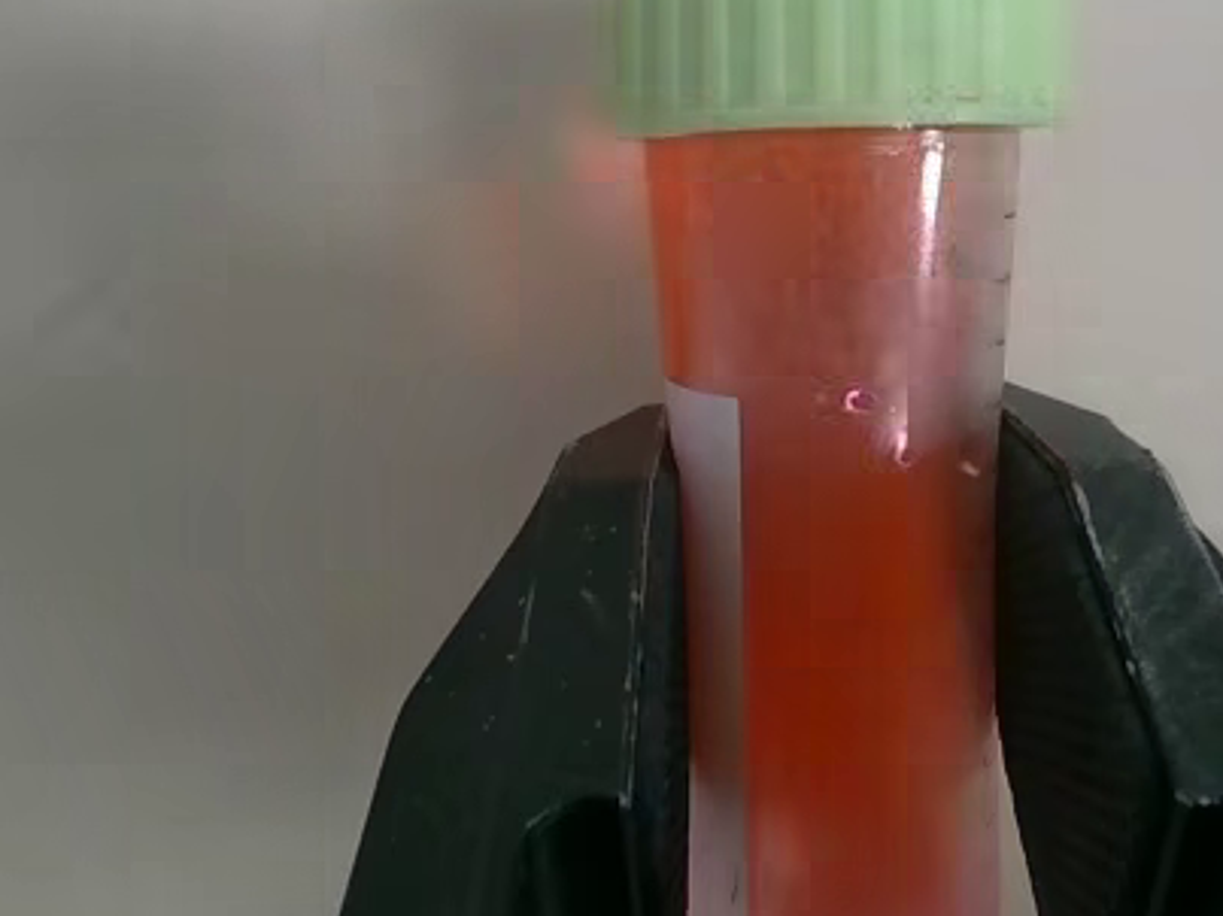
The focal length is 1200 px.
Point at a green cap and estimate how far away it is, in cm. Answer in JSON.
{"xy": [830, 25], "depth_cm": 7.2}
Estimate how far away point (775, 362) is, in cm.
7.8
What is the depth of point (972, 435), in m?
0.080
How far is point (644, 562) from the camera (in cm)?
7.4
